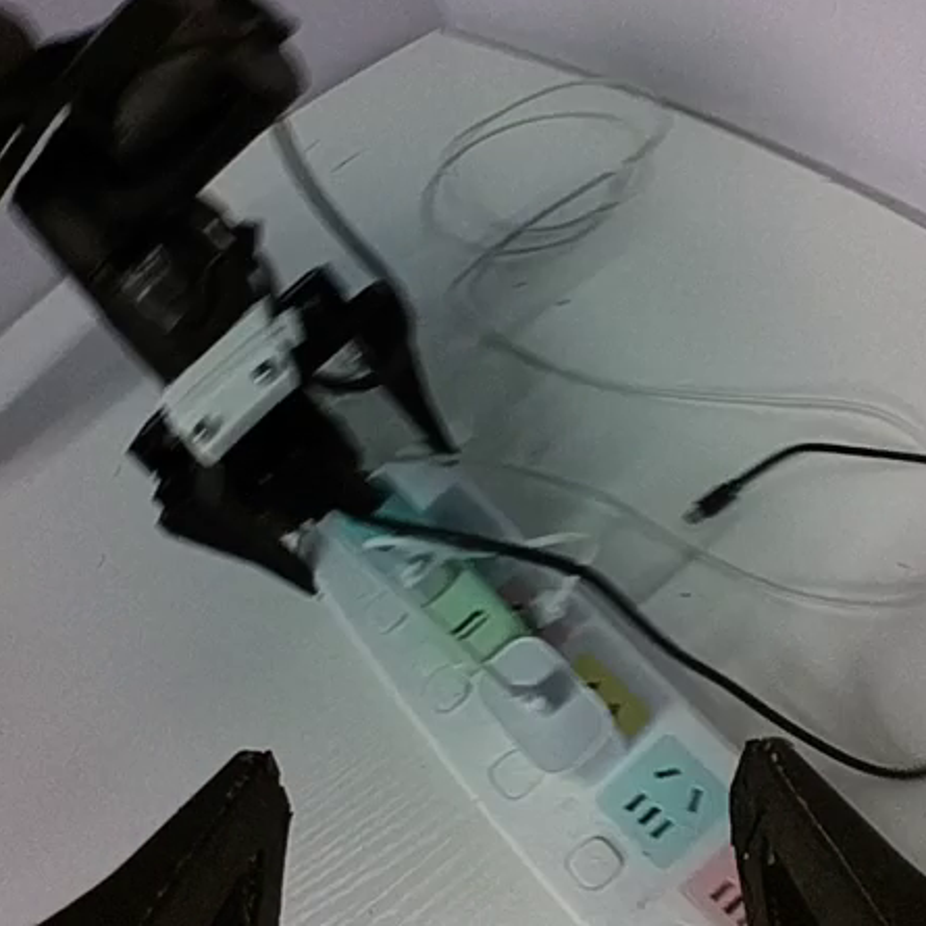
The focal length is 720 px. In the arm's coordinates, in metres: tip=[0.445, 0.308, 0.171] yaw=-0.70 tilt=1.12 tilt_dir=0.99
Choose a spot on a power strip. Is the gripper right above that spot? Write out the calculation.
Power strip: at (614, 816)
Where the gripper would land: (619, 840)
Gap right in the image: about -0.001 m
Gap up in the image: about 0.008 m
Image right, in the arm's axes = (cos(yaw), sin(yaw)) = (cos(-0.70), sin(-0.70)) = (0.765, -0.644)
Image up, in the arm's axes = (-sin(yaw), cos(yaw)) = (0.644, 0.765)
Move = gap right * image right + gap up * image up = -0.001 * (0.765, -0.644) + 0.008 * (0.644, 0.765) = (0.004, 0.007) m
Target = tip + move = (0.445, 0.308) + (0.004, 0.007) = (0.449, 0.315) m
Distance to move = sqrt(0.004^2 + 0.007^2) = 0.008 m
Lined up (within 0.02 m)? 0.008 < 0.02, so yes
